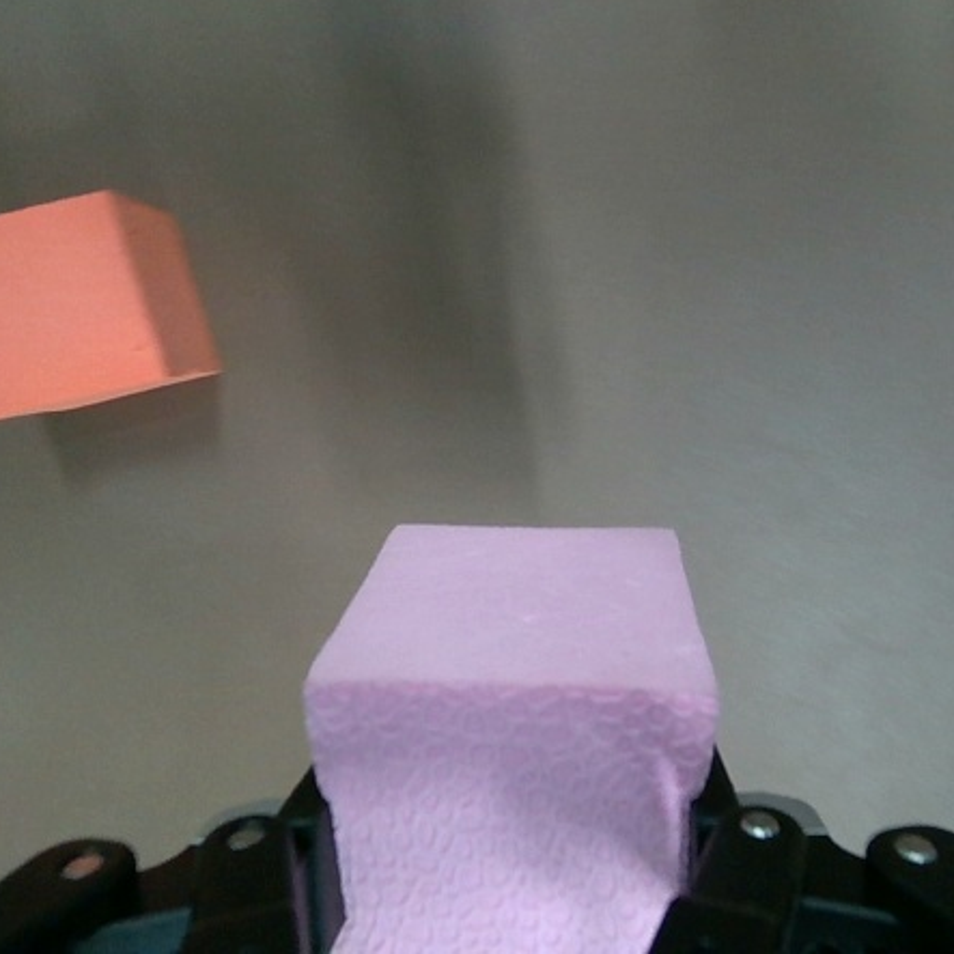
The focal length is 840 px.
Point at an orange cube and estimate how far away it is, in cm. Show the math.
Position in the image: (72, 306)
Edge pixels: (43, 205), (92, 406)
Apparent size = sqrt((92 - 43)^2 + (406 - 205)^2) = 207 px
Actual size ≈ 6.5 cm
Depth = focal length * actual size / apparent size = 840 * 6.5 / 207 = 26.4 cm
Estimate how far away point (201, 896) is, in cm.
9.8
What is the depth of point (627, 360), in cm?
31.9
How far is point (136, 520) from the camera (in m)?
0.333
